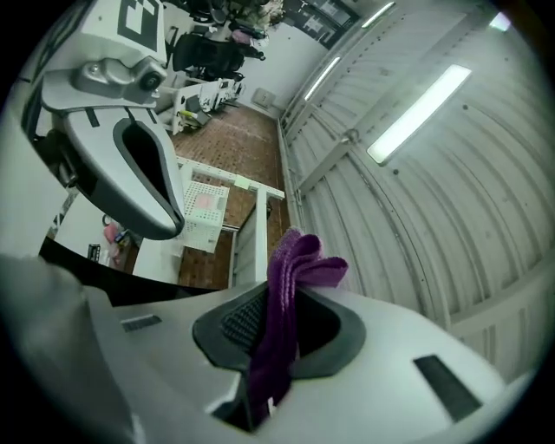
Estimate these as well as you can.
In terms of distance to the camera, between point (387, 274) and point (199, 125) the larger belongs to point (199, 125).
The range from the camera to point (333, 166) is 1.67 meters.
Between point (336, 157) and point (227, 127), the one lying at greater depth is point (227, 127).
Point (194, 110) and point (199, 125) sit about 0.22 meters from each other.
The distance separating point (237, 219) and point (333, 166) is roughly 1.43 meters.
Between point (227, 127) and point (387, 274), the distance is 3.24 meters.
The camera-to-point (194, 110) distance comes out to 1.28 meters.
